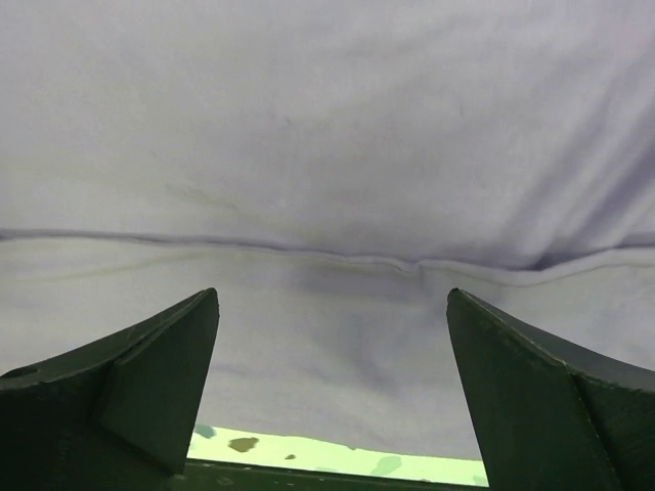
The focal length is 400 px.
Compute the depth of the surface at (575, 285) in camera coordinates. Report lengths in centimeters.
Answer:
About 18.6cm from the camera.
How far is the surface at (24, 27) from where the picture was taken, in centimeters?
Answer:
Depth: 17.3cm.
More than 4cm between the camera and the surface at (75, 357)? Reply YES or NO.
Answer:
YES
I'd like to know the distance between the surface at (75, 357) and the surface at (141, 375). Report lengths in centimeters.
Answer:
~1.4cm
